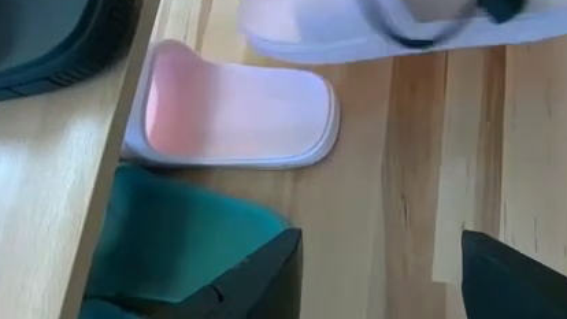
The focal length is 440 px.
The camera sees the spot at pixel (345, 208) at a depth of 346mm.
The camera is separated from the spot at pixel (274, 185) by 373mm.
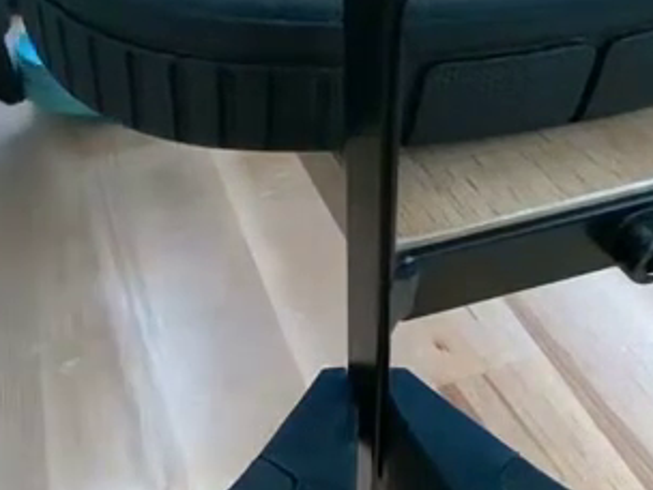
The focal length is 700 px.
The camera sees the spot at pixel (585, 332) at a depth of 261mm.
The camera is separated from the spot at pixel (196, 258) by 295mm.
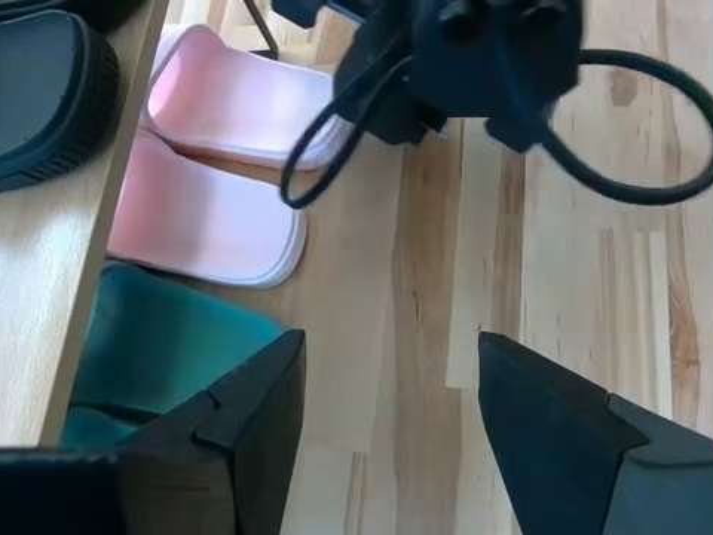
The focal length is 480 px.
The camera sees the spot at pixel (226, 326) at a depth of 351mm.
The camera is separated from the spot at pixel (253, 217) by 372mm.
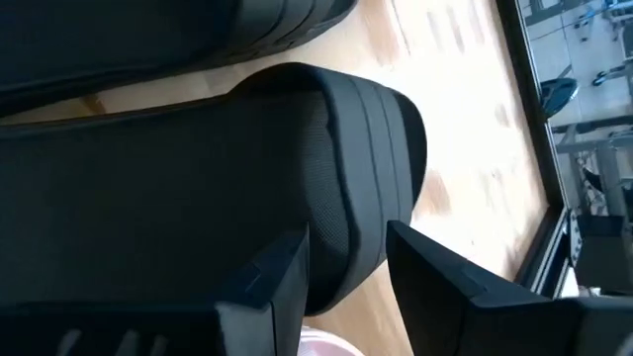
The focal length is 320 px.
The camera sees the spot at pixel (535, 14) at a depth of 2520mm.
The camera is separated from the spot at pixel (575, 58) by 3855mm.
